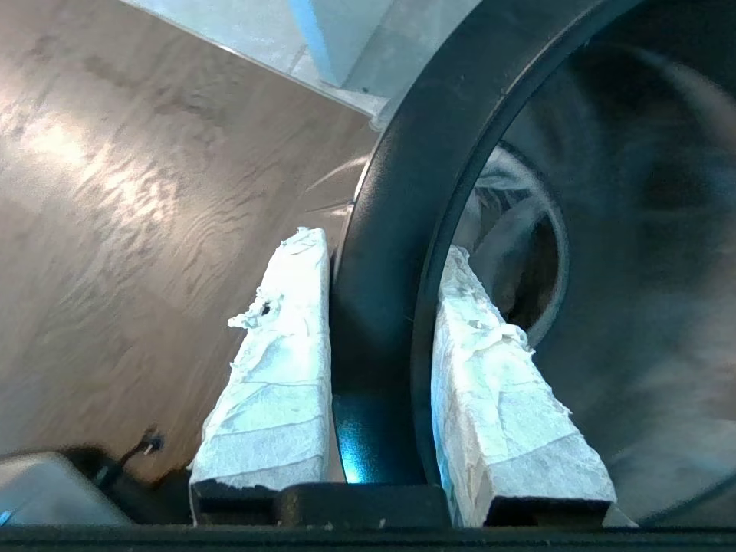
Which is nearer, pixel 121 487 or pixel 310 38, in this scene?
pixel 121 487

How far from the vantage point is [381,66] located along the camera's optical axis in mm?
841

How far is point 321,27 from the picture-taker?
65.3 cm

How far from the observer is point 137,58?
90.5cm

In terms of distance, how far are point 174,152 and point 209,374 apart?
39.9 cm

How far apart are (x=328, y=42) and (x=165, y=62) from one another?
39.1 cm

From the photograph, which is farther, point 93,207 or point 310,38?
point 93,207

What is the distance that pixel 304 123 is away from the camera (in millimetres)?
841

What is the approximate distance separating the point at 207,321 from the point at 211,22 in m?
0.560

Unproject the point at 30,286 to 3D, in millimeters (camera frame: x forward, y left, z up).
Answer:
(846, 615, -19)

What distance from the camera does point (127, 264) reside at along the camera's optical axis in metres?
0.833

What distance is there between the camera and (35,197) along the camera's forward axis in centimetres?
87.8

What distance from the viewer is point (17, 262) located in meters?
0.858

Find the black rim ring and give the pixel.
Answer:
(392, 231)

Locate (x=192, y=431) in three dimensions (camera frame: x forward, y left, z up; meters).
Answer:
(0.767, 0.282, -0.248)

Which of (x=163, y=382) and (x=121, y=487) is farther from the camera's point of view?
(x=163, y=382)

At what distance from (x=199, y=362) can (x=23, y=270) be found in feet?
1.289

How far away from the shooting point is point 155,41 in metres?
0.907
